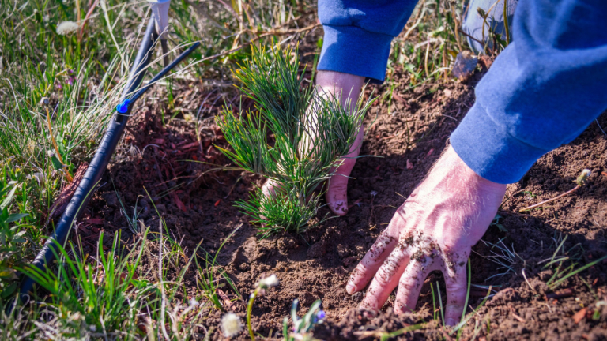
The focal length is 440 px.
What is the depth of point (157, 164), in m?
0.63
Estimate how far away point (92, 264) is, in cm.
49.8
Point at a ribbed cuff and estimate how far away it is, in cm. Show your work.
Position in the image: (492, 148)
Edges: (458, 126), (526, 170)
Apparent size = √((526 - 458)² + (170 - 126)²) = 81 px
Real size ≈ 8.6 cm
Depth = focal length × real size / apparent size = 440 × 8.6 / 81 = 46.7 cm
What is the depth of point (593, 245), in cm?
45.5
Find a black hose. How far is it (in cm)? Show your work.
Position in the image: (102, 153)
Edges: (24, 300), (154, 25)
Apparent size = √((154 - 24)² + (300 - 25)²) = 304 px
Real size ≈ 39.2 cm
Depth = focal length × real size / apparent size = 440 × 39.2 / 304 = 56.7 cm
